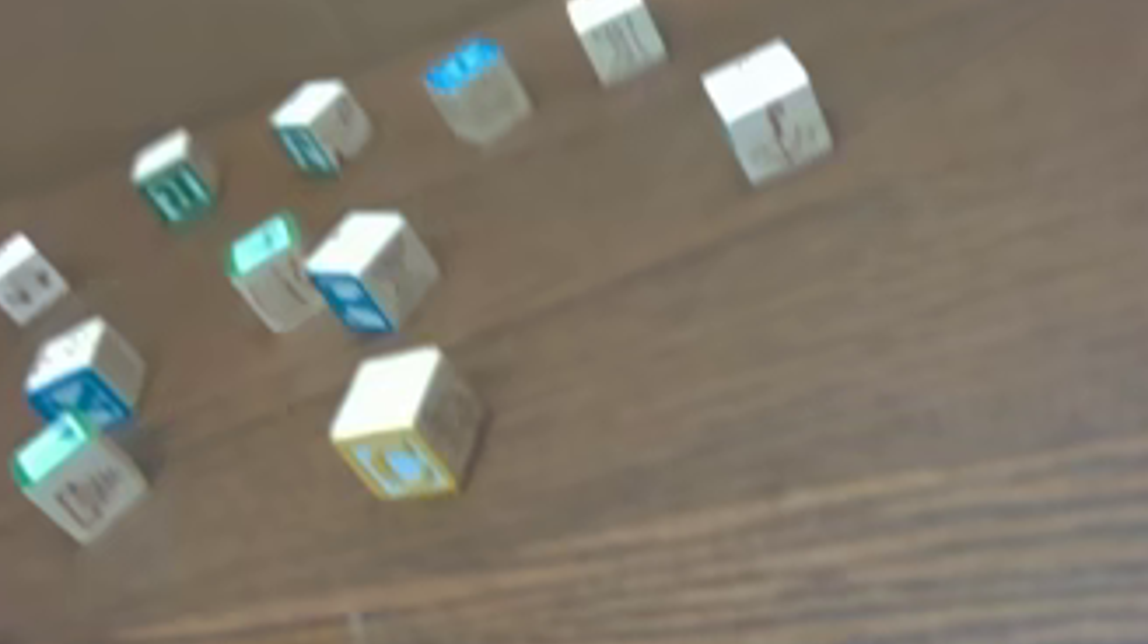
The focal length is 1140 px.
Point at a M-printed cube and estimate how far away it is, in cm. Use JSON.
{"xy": [369, 271], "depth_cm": 39.8}
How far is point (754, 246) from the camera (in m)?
0.360
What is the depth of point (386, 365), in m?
0.341
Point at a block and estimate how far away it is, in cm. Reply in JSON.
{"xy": [407, 418], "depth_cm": 31.9}
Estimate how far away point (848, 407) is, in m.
0.293
